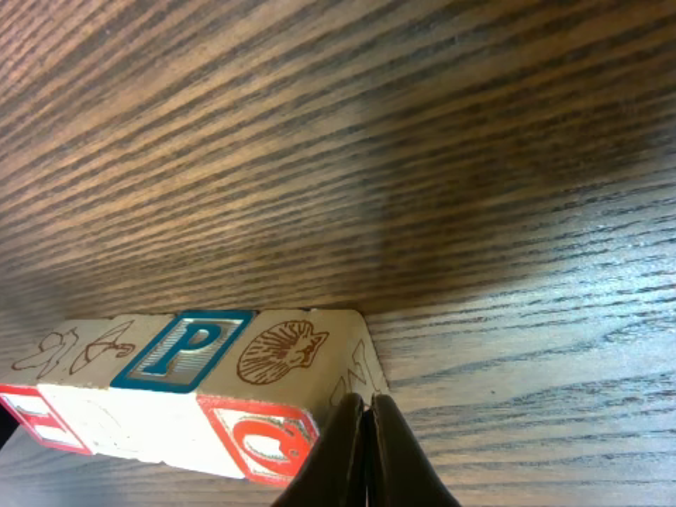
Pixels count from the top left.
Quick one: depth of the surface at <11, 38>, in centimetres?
About 10.6 cm.
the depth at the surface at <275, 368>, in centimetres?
About 9.9 cm.
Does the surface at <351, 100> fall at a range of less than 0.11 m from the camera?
Yes.
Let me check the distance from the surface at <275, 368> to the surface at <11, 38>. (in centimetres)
About 9.5 cm.
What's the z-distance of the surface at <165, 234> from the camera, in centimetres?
About 12.2 cm.
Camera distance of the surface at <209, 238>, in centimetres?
About 11.7 cm.
